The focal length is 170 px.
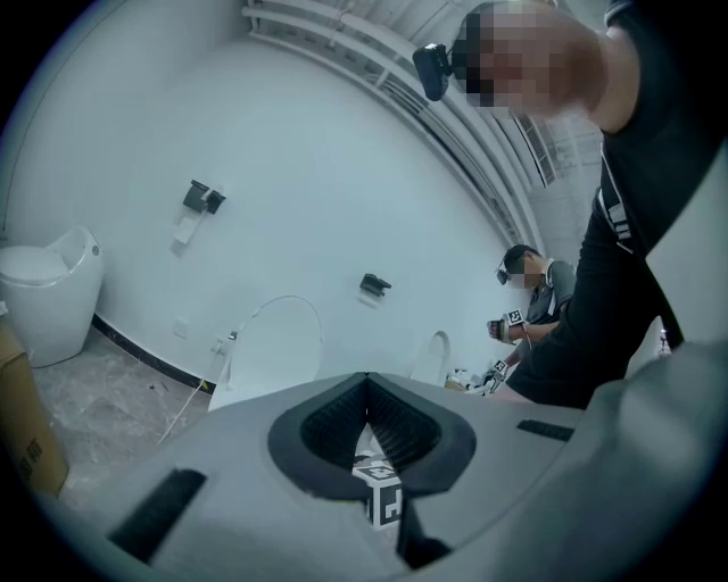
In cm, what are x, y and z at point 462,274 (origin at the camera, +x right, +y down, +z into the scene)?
(96.9, -14.2, 155.5)

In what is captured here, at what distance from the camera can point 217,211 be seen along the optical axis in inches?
27.79

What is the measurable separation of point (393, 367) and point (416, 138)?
78.61 inches

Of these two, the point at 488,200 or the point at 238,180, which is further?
the point at 488,200

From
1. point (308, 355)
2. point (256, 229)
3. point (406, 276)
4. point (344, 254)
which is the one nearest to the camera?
point (308, 355)

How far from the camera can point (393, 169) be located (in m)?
1.135

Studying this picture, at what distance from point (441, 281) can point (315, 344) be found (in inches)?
46.79

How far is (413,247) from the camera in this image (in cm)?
126.2

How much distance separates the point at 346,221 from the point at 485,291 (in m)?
1.785

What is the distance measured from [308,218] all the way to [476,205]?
5.927 ft

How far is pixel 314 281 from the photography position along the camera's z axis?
975 mm

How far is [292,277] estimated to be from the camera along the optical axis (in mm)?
921

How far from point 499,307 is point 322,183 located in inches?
101.77

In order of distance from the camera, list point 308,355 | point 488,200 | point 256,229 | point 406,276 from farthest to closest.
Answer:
point 488,200 → point 406,276 → point 256,229 → point 308,355

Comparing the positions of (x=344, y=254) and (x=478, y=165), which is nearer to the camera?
(x=344, y=254)

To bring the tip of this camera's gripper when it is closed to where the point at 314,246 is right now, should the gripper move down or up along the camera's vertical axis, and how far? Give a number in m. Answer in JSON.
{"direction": "up", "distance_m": 0.302}

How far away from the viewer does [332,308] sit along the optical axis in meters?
1.033

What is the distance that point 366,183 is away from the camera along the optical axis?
3.469 feet

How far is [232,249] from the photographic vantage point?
769mm

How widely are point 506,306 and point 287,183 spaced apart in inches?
119.93

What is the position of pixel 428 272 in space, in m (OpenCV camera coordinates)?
(0.524, -0.136, 1.346)

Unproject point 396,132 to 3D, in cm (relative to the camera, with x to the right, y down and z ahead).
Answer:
(27.0, -130.1, 112.0)

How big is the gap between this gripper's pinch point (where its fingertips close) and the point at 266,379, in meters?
0.698

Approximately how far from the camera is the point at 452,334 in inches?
61.36

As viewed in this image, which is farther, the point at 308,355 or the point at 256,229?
the point at 256,229

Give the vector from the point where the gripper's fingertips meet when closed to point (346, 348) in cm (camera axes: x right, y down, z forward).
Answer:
(-12.3, 33.9, 98.2)

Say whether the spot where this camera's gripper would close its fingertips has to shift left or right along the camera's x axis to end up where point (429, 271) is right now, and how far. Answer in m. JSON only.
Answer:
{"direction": "right", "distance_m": 0.528}
